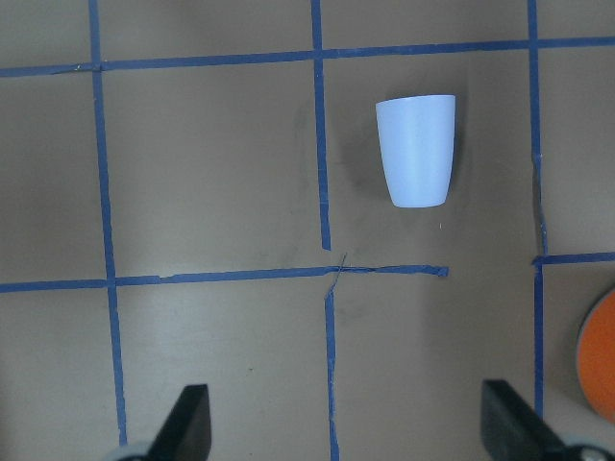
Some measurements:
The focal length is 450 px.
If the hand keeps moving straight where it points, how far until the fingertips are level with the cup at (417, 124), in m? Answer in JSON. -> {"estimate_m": 0.284}
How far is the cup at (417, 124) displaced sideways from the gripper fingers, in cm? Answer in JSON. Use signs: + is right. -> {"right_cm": 8.9}
